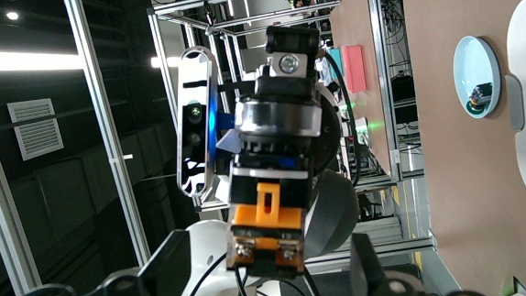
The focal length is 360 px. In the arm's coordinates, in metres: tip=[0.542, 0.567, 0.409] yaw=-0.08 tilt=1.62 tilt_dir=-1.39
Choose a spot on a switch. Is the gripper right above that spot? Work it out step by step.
Switch: pixel (266, 231)
Going straight down, the gripper lands: right of the image
Error right in the image: about 0.012 m (as if seen from straight overhead; perspective puts the point's pixel left of the landing spot)
Error up in the image: about -0.028 m
Image right, in the arm's axes = (cos(yaw), sin(yaw)) = (cos(-0.08), sin(-0.08)) = (0.997, -0.080)
Image up, in the arm's axes = (-sin(yaw), cos(yaw)) = (0.080, 0.997)
Move = error right * image right + error up * image up = 0.012 * (0.997, -0.080) + (-0.028) * (0.080, 0.997) = (0.010, -0.029) m
New position = tip + move = (0.542, 0.567) + (0.010, -0.029) = (0.552, 0.538) m
Length of the move = sqrt(0.010^2 + (-0.029)^2) = 0.031 m
Lined up (within 0.02 m)? 0.031 >= 0.02, so no
